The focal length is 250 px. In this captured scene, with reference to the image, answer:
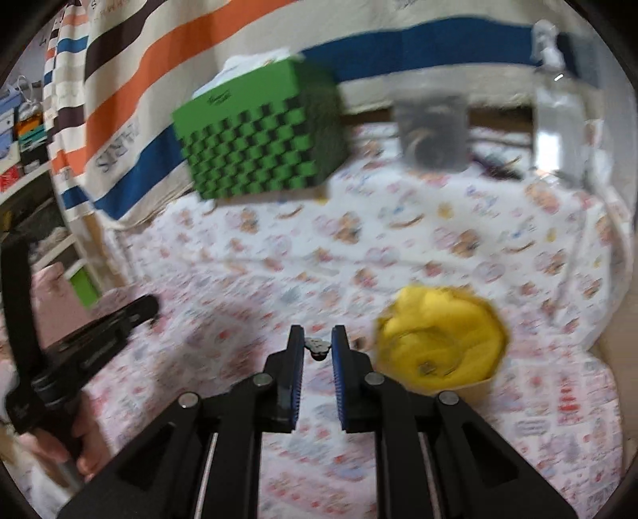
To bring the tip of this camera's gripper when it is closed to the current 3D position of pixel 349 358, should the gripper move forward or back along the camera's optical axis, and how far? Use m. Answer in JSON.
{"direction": "back", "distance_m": 0.038}

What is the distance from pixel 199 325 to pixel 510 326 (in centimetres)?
37.8

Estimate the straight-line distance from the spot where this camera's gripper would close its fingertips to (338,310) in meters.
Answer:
0.15

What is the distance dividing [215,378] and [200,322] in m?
0.10

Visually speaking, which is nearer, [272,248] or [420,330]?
[420,330]

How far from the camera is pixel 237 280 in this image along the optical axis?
36.6 centimetres

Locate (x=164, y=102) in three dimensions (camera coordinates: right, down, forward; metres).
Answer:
(-0.223, -0.242, 0.240)

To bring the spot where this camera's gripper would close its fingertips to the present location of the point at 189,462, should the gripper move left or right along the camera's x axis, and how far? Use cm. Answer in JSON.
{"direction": "left", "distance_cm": 3.4}

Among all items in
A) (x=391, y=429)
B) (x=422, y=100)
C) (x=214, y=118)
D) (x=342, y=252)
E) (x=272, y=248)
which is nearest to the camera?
(x=391, y=429)

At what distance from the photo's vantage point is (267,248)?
12.60 inches

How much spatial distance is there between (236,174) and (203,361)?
0.21 meters

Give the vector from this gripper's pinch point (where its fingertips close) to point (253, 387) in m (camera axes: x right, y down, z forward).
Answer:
(-0.023, 0.003, -0.056)

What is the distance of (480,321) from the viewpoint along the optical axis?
18.4 cm

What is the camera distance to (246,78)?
170 mm

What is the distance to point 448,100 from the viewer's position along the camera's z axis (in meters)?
0.16

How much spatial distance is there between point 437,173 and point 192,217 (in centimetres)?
34.6

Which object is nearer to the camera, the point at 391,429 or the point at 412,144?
the point at 391,429

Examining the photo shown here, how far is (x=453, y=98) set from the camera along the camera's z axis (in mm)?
160

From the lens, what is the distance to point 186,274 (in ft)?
1.39

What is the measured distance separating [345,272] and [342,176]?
0.12m

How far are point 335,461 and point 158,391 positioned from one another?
0.668 ft

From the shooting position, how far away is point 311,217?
27.2cm

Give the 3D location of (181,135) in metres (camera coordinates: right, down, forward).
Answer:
(-0.166, -0.164, 0.232)

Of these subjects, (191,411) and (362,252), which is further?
(362,252)

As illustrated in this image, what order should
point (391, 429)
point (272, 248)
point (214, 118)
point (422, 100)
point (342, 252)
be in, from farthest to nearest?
point (272, 248), point (342, 252), point (214, 118), point (422, 100), point (391, 429)

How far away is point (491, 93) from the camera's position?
6.59 inches

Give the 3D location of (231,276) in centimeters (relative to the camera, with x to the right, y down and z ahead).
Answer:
(-13.7, 1.1, 37.7)
